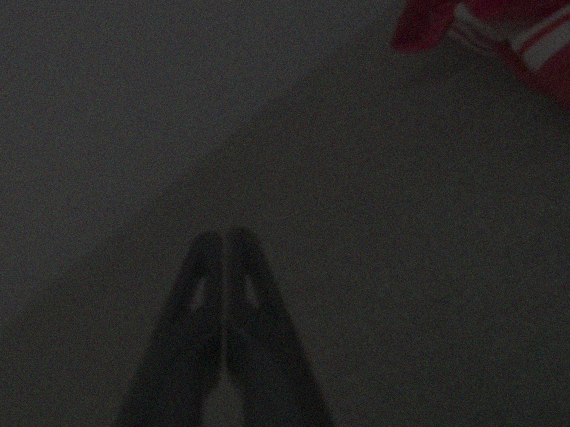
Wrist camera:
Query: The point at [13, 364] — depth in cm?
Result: ~43.1 cm
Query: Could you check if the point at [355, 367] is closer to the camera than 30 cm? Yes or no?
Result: Yes
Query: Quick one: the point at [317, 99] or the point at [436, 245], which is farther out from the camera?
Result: The point at [317, 99]
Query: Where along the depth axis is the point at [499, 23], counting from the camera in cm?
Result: ~21.3 cm
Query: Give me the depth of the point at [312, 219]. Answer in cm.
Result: ~28.5 cm
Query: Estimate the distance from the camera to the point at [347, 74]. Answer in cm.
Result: ~36.0 cm
